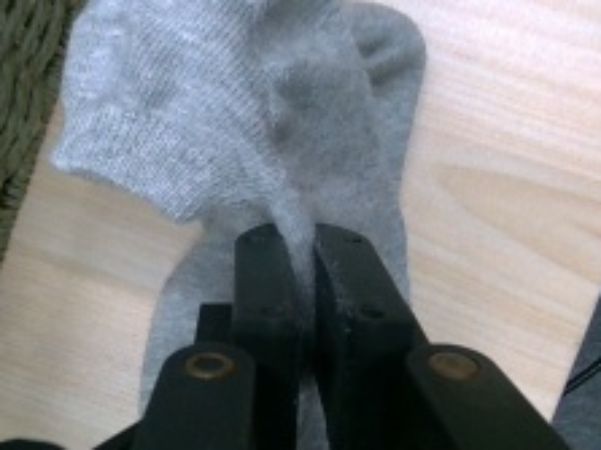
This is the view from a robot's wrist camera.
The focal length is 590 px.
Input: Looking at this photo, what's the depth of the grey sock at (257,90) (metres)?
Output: Looks like 0.100 metres.
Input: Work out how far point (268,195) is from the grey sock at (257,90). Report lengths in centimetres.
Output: 1.9 centimetres
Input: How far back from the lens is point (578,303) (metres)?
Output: Somewhere near 0.186 metres.
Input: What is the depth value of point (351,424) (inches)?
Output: I'd say 3.2 inches.
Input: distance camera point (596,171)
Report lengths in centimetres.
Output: Depth: 18.5 centimetres.
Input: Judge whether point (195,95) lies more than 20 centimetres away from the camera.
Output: No.
